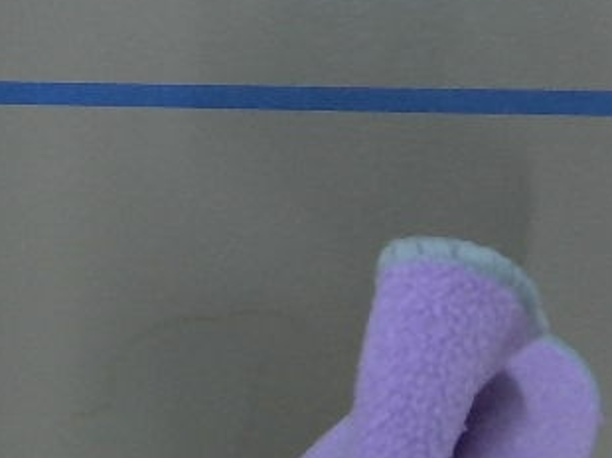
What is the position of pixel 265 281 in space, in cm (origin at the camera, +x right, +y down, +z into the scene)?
(-1.6, 2.1, 36.2)

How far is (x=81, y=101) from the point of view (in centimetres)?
37.2

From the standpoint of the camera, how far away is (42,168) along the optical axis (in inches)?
14.69

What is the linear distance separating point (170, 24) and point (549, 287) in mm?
183

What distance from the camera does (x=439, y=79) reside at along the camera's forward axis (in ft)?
1.178

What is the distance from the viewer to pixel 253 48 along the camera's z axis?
0.367m

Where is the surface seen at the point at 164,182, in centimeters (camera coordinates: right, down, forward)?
(-5.7, -1.9, 36.8)

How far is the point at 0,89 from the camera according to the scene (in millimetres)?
376

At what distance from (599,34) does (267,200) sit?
144mm

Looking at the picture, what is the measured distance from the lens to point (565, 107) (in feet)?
1.161

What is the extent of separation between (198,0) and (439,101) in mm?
107

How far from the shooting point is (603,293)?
1.150 feet

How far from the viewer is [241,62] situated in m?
0.367

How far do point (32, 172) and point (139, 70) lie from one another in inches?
2.41

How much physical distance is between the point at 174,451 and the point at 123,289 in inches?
2.62

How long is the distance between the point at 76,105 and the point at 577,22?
0.204m

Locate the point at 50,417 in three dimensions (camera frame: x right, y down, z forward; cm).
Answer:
(-10.3, 7.5, 36.8)

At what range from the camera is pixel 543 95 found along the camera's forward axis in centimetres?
35.5
